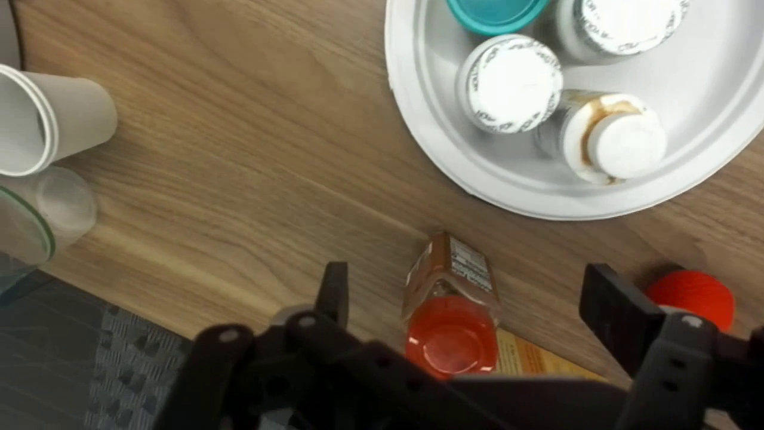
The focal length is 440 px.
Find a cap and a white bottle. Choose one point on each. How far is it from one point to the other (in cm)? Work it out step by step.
Cap: pixel (627, 139), depth ≈ 17.5 cm
White bottle: pixel (603, 133), depth ≈ 17.6 cm
Gap in the image plane ≈ 0.9 cm
Depth gap = 17.6 - 17.5 = 0.1 cm
Total distance = √(gap in the image plane² + depth gap²) = √(0.9² + 0.1²) = 0.9 cm
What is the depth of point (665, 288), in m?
0.267
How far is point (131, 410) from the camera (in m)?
0.516
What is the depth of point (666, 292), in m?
0.266
